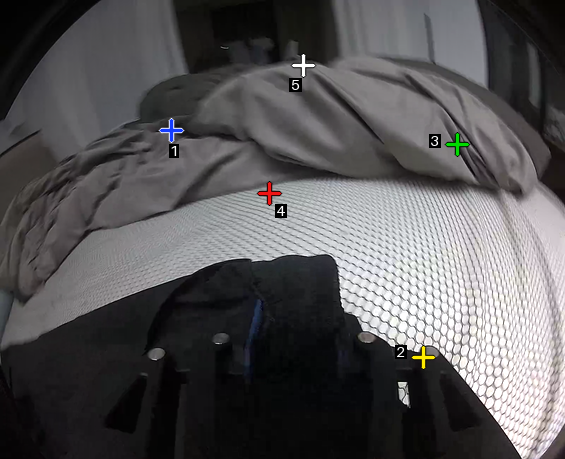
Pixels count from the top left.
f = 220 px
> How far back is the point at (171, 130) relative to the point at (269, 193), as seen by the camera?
6.0 cm.
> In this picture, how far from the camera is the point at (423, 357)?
6.3 cm.
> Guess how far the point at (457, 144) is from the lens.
19.5 cm.
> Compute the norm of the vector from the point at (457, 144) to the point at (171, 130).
49.8 cm.
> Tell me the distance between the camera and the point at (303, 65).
21.8 cm.
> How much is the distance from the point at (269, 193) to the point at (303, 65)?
18.8 cm.
